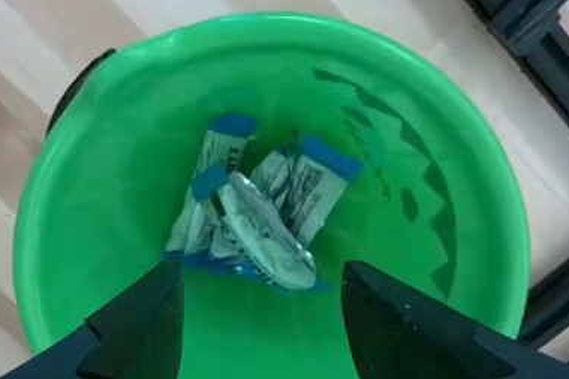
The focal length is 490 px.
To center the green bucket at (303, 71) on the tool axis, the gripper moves fifteen millimetres to the right and forty millimetres up.
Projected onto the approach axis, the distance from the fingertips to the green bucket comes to eighty-three millimetres.
